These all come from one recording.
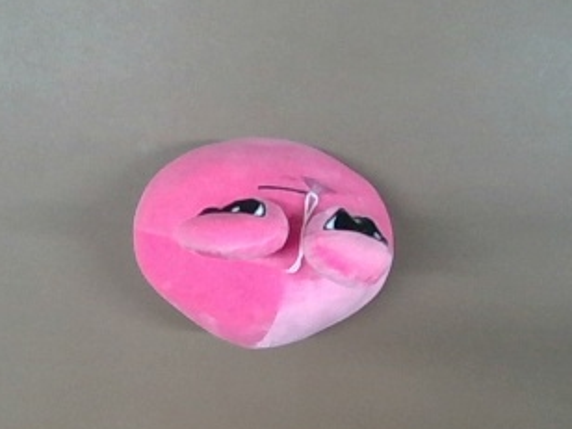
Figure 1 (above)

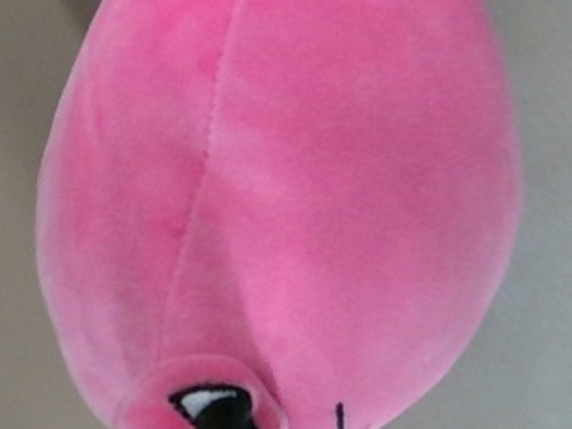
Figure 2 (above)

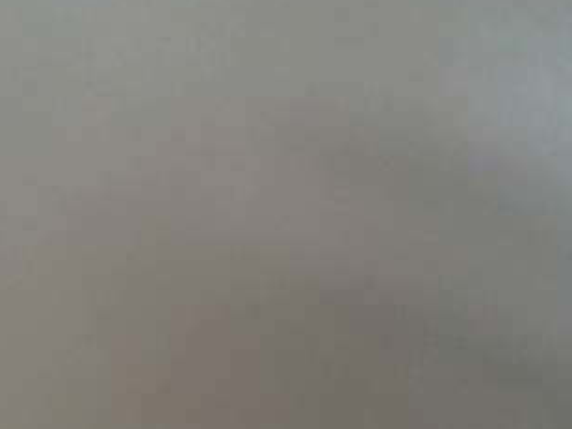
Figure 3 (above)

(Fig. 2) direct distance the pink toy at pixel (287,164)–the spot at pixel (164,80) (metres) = 0.035
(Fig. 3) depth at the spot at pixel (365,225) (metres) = 0.553
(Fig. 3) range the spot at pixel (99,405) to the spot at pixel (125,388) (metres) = 0.028
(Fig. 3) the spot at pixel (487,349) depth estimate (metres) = 0.587
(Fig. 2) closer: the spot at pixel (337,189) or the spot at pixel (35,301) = spot at pixel (337,189)
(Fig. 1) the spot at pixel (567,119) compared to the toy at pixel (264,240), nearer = toy at pixel (264,240)
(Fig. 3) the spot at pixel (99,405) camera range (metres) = 0.588
